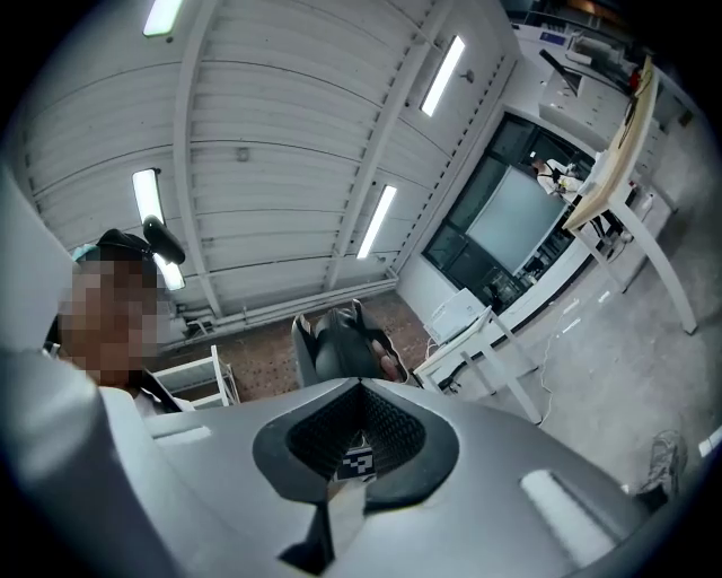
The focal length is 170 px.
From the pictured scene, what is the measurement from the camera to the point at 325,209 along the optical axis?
87.20 inches

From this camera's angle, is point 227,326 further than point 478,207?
No

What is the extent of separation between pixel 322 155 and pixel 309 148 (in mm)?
170

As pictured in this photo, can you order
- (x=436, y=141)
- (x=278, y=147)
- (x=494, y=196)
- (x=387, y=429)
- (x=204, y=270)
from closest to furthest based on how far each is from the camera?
1. (x=387, y=429)
2. (x=278, y=147)
3. (x=204, y=270)
4. (x=436, y=141)
5. (x=494, y=196)

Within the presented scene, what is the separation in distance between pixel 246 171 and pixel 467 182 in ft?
12.682

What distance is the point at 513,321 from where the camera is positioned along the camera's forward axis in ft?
8.395

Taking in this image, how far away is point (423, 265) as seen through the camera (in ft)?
12.738

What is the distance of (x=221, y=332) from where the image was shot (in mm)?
2194

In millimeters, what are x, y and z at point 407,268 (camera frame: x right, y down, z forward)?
(1176, -611, 4223)

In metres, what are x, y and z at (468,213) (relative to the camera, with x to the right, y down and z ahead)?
(2.242, -1.639, 3.045)

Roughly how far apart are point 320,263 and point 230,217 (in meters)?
1.587

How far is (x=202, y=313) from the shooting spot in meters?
1.945

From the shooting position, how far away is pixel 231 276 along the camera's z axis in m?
2.060

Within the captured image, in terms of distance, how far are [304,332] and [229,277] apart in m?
2.636

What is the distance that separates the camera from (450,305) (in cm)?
127.6

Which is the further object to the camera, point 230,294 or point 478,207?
point 478,207

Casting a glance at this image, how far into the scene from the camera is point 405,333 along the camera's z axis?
3598 millimetres

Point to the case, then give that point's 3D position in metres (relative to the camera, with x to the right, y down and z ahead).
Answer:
(339, 344), at (-0.018, 0.042, 0.132)
